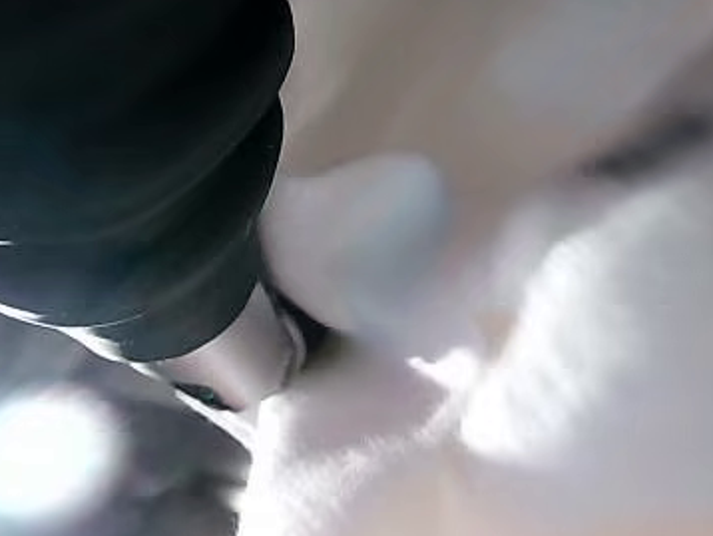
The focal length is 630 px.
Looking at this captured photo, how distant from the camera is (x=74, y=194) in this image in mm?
62

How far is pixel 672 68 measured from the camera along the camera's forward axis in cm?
8.7

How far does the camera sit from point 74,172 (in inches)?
2.39

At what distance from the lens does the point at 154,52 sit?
0.059 m

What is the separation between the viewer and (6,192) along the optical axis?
0.200 feet

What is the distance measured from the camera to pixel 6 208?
0.204ft

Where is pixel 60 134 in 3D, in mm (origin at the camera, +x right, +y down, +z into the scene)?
(-27, -12, 58)

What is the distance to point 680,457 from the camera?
7.8 centimetres

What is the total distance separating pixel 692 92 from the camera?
8.3 cm

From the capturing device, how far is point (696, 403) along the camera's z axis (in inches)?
3.02

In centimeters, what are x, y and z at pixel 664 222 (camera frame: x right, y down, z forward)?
(3.7, -0.5, 8.1)
